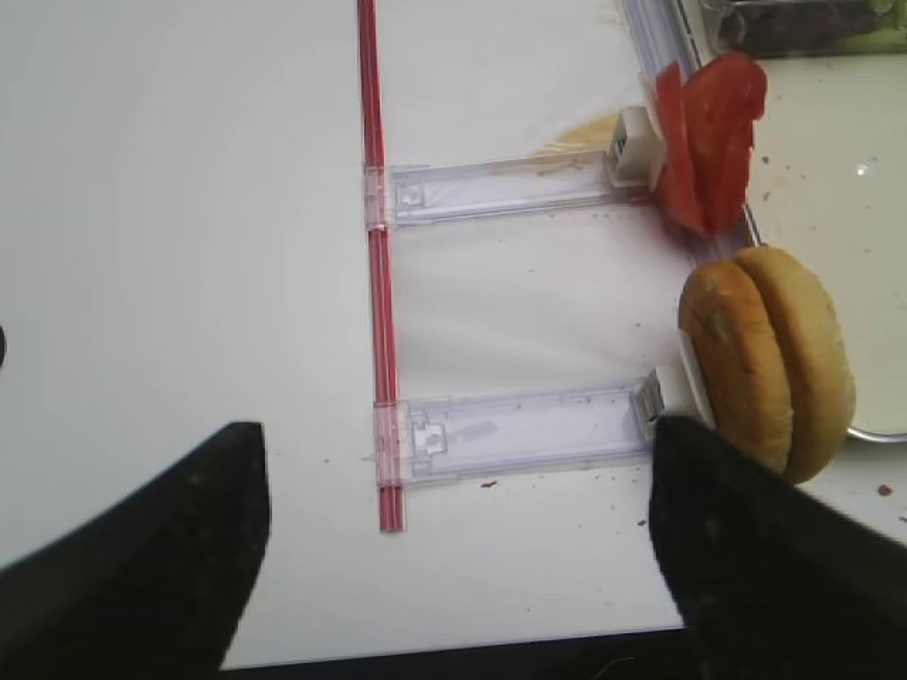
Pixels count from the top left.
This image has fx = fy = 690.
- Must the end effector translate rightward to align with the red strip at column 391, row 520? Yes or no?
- no
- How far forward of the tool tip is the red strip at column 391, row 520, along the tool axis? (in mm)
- around 150 mm
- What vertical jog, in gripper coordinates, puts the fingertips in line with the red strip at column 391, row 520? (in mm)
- 130 mm down
